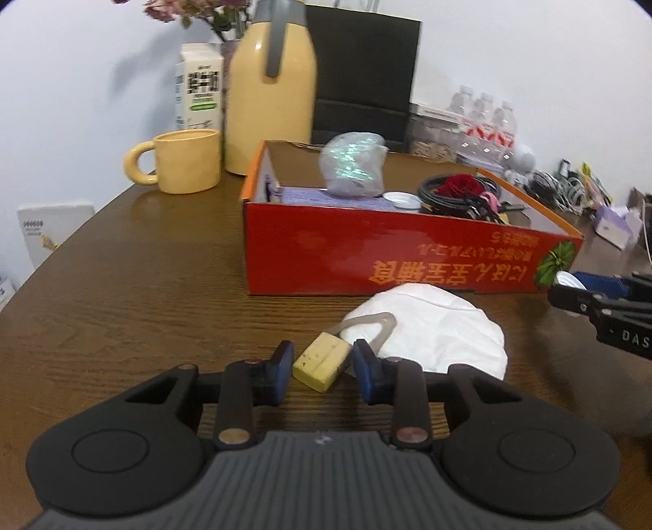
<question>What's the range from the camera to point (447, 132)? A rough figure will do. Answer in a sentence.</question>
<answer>It's roughly 53cm from the lens.</answer>
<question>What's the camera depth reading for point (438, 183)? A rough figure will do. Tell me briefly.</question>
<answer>Roughly 31cm.</answer>
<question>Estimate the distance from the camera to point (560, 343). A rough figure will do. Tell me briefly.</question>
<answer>Around 20cm.</answer>
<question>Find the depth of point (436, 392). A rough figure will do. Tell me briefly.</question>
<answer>Roughly 9cm from the viewpoint.</answer>
